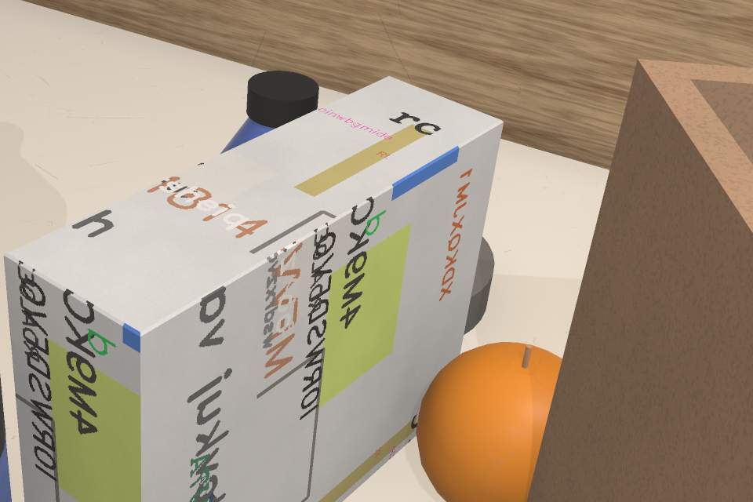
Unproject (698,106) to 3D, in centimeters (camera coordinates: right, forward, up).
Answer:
(8.7, 30.1, 3.9)

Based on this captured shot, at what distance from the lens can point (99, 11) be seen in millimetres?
867

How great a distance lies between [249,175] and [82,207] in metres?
0.284

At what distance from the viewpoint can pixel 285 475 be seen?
0.411 m

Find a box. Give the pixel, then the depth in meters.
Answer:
[255,311], 0.347 meters

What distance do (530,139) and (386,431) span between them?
347 millimetres

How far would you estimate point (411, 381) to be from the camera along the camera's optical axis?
0.474 meters

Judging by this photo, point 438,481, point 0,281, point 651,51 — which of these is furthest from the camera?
point 651,51

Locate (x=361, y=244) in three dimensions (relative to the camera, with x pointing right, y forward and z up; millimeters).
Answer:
(-5, 388, 2)

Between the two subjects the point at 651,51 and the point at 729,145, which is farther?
the point at 651,51

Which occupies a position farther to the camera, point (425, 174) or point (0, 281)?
point (0, 281)

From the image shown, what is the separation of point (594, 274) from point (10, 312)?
183 mm

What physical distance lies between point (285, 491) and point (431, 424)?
0.065 metres

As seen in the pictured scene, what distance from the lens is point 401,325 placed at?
442mm

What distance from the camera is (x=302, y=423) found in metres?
0.405

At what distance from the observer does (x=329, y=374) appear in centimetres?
40.7

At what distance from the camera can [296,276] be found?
35.9 centimetres

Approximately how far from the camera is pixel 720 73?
323 millimetres
